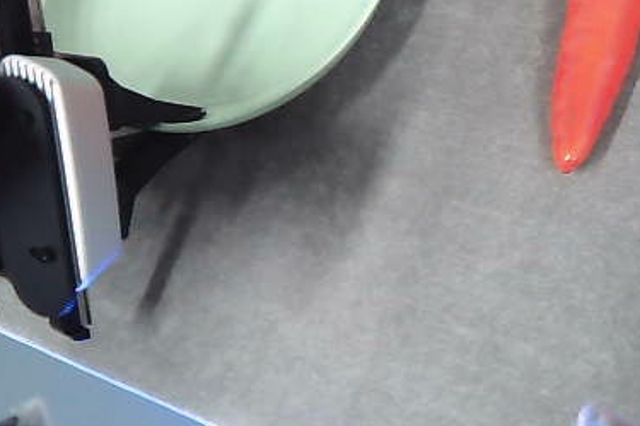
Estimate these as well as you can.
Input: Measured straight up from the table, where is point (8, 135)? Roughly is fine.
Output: 0.15 m
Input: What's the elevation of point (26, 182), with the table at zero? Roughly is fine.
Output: 0.14 m
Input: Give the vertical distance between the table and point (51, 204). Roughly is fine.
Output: 0.14 m
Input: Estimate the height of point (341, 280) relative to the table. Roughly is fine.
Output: 0.00 m
